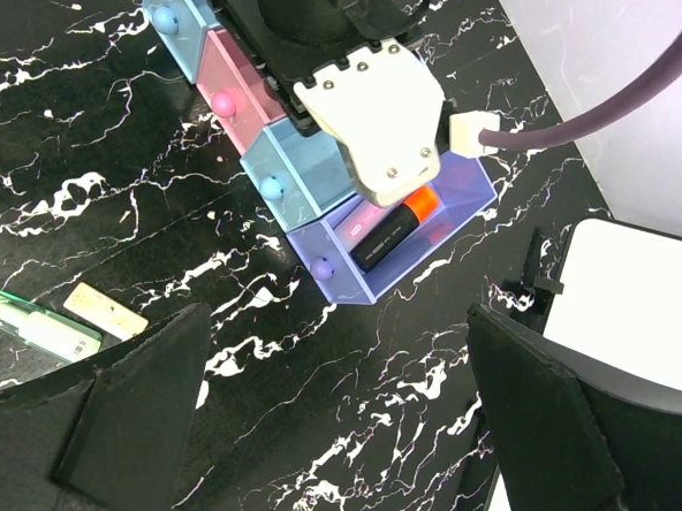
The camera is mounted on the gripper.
[request] camera distance: point x=666, y=239 less than the purple bin near x=401, y=259? Reply YES or NO.
[reply] NO
[request] Roughly how far is the purple bin near x=401, y=259 from the orange-tipped marker near x=391, y=231 in the actual scene? I need it in m. Use a full sentence.
[reply] Going straight from the purple bin near x=401, y=259 to the orange-tipped marker near x=391, y=231 covers 0.028 metres.
[request] Estimate the camera's range to the orange-tipped marker near x=391, y=231. I need it in m. Use a full sentence.
[reply] The range from the camera to the orange-tipped marker near x=391, y=231 is 0.419 metres.
[request] Depth estimate for point x=441, y=142, please. I need it in m. Use a full sentence.
[reply] Seen from the camera, point x=441, y=142 lies at a depth of 0.222 metres.
[request] Looking at this photo, would you say point x=372, y=198 is nearer to the camera than point x=118, y=61? Reply YES or NO.
[reply] YES
